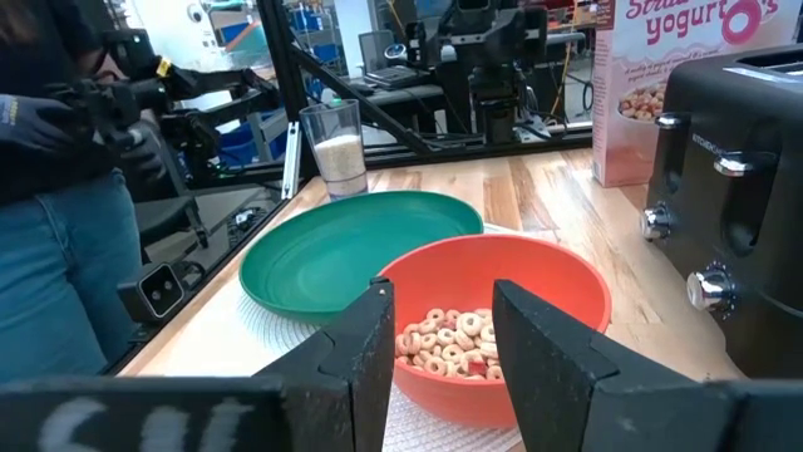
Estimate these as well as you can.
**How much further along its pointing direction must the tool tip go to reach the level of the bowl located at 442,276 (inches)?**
7.5 in.

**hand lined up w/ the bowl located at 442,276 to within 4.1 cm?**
No.

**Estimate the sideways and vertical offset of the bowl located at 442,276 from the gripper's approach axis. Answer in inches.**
Right by 0.8 in / down by 3.6 in.

